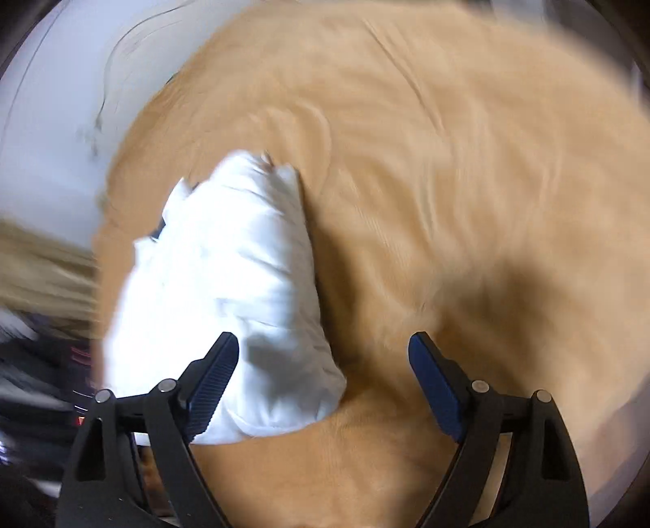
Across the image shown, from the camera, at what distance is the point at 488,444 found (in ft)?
0.141

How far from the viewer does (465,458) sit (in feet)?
0.136

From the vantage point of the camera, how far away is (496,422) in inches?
1.98

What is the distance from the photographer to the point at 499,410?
0.055 m

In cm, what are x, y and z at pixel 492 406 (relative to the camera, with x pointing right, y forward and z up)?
(5.5, 5.7, -4.4)

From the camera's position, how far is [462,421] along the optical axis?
0.061m

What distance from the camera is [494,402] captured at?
5.9 cm

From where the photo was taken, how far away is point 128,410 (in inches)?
2.26

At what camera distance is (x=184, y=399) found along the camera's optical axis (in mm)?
68

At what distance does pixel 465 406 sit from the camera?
6.3cm
